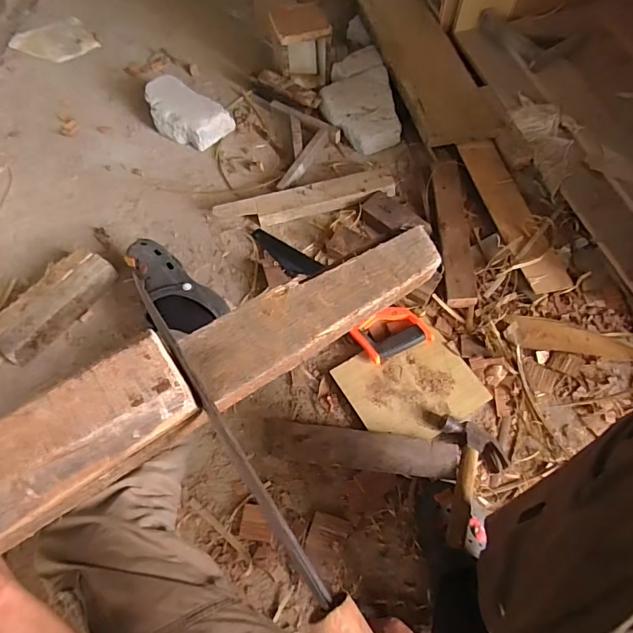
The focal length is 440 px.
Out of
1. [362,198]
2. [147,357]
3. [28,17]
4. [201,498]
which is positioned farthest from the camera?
[28,17]

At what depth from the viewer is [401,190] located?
103.5 cm

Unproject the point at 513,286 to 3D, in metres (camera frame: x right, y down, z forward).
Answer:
(0.399, -0.059, 0.882)

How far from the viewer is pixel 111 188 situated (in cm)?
106.6

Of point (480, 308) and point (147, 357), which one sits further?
point (480, 308)

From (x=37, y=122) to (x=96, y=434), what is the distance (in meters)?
1.218

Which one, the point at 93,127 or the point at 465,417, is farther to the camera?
the point at 93,127

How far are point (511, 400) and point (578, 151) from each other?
0.628 metres

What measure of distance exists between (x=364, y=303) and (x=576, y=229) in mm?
813

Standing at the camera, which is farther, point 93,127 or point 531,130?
point 93,127

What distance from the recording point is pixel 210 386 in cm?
31.7

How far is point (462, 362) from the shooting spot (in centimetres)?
82.3

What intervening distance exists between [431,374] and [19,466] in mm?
681

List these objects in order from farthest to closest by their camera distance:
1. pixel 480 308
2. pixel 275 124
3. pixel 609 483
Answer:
1. pixel 275 124
2. pixel 480 308
3. pixel 609 483

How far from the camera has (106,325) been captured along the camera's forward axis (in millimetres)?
913

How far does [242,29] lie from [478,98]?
725 mm

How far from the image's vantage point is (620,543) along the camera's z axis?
0.371m

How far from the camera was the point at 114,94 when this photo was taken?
119.9 centimetres

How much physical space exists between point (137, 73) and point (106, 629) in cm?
129.1

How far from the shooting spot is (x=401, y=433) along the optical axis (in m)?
0.774

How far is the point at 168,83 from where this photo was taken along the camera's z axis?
43.25 inches

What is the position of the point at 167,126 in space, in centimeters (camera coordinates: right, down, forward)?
(-35.2, -45.0, 109.8)

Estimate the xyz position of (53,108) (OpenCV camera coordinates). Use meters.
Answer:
(-0.669, -0.527, 1.191)
